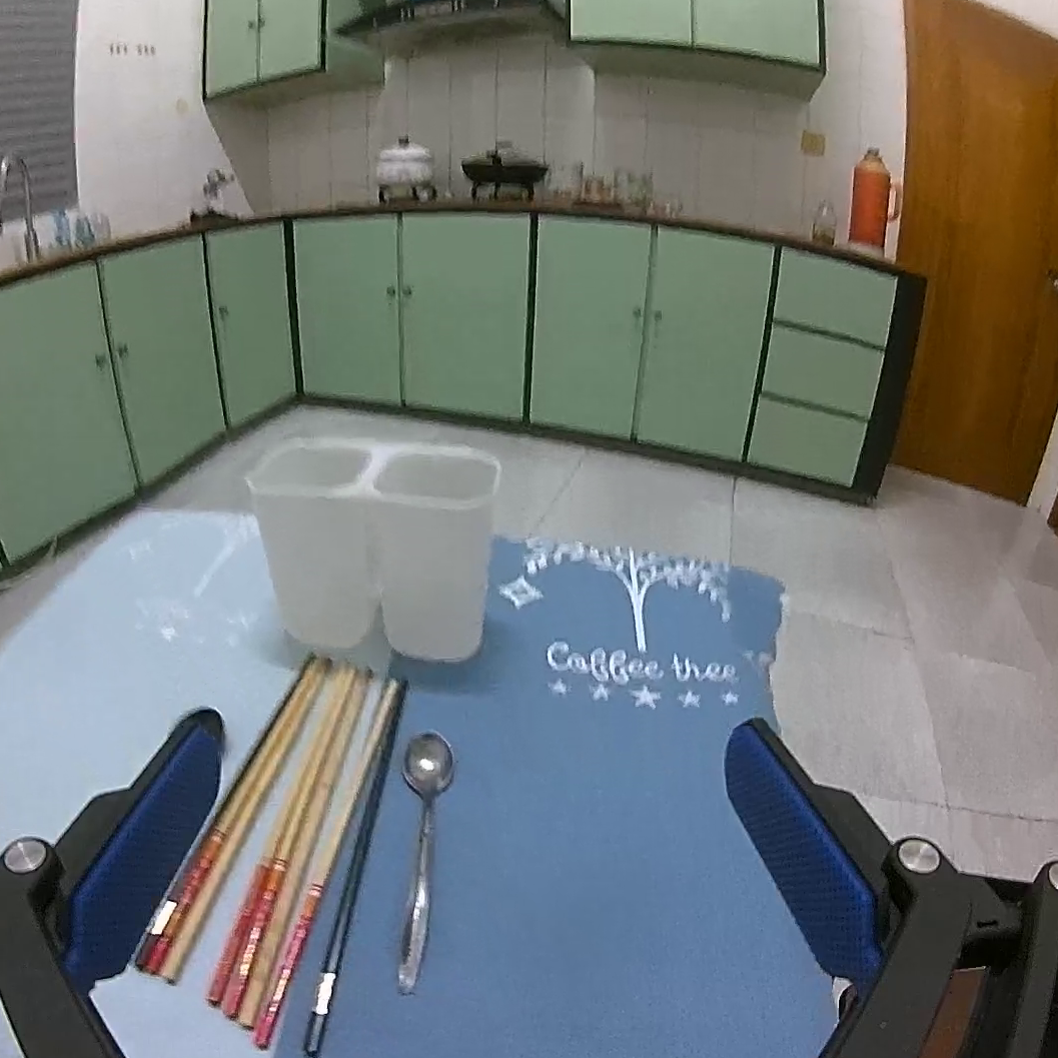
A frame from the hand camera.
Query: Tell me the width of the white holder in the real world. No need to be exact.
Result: About 14 centimeters.
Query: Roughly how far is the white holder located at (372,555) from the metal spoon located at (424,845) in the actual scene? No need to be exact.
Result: Just about 17 centimeters.
